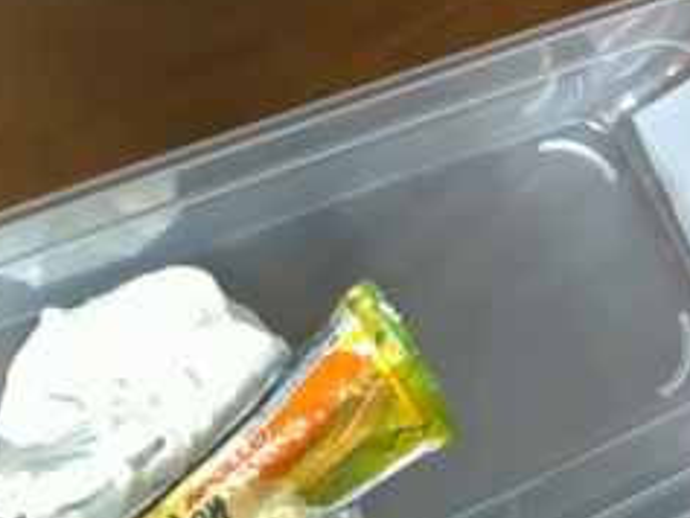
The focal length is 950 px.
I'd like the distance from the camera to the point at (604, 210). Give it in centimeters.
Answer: about 37.1 centimeters
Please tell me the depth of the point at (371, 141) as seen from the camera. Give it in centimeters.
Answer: about 31.9 centimeters
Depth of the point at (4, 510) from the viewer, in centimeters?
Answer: about 28.2 centimeters
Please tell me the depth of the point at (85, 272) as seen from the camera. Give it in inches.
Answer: about 12.4 inches
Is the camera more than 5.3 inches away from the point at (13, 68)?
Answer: yes
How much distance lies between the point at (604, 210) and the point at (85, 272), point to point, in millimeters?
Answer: about 195 millimeters
